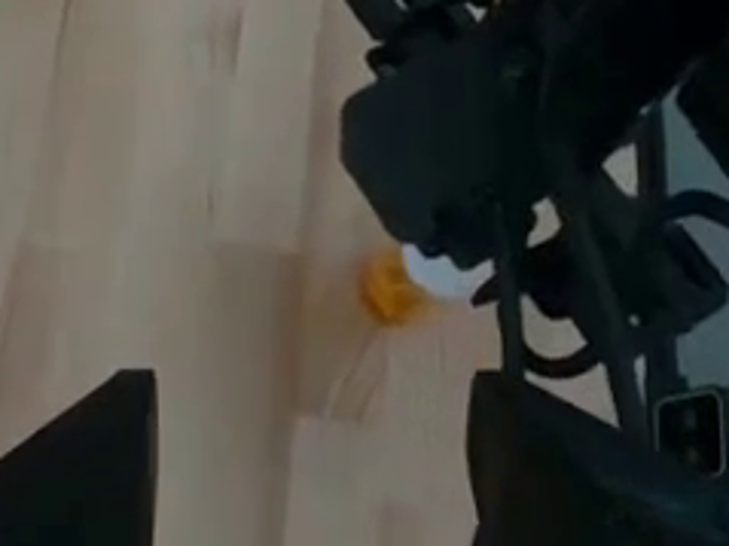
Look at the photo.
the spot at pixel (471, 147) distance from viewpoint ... 33cm.
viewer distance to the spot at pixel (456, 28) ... 38cm.
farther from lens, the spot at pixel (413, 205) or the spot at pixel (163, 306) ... The spot at pixel (163, 306).
